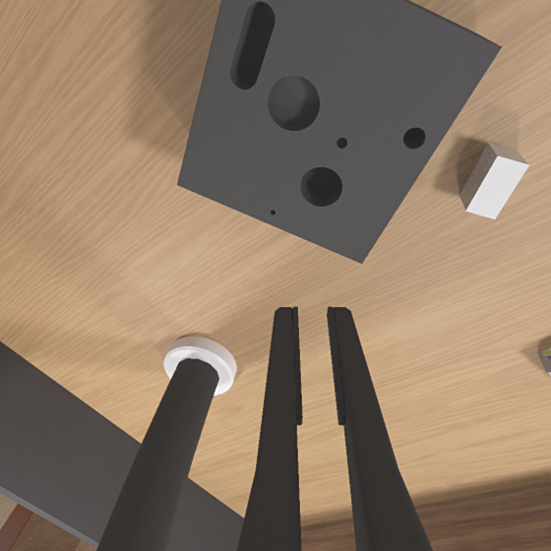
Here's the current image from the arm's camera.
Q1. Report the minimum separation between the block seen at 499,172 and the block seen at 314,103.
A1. 5.2 centimeters

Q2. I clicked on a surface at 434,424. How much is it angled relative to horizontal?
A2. 0 degrees

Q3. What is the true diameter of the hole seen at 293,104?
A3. 3.4 centimeters

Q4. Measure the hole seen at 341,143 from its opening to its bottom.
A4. 0.6 centimeters

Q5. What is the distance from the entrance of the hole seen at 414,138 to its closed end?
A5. 1.7 centimeters

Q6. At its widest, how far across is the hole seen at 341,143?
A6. 0.7 centimeters

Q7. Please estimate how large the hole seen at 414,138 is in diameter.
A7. 1.4 centimeters

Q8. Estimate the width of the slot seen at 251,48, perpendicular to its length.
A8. 1.8 centimeters

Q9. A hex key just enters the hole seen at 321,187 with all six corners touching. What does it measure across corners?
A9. 3.0 centimeters

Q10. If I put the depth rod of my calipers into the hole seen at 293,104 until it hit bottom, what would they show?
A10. 1.1 centimeters

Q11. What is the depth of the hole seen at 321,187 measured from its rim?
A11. 2.5 centimeters

